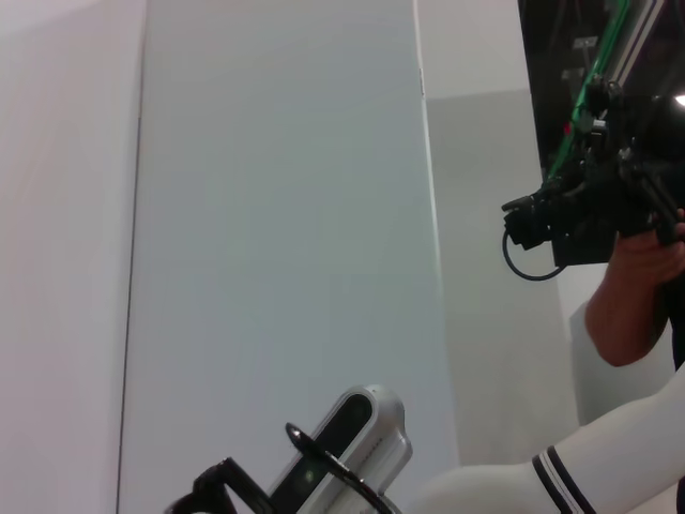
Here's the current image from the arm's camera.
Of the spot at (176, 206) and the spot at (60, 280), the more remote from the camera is the spot at (176, 206).
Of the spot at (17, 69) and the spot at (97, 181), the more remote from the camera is the spot at (97, 181).
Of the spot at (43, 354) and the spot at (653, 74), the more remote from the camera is the spot at (653, 74).
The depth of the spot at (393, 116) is 80.7 centimeters.
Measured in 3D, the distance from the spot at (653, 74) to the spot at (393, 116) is 472.6 centimeters.
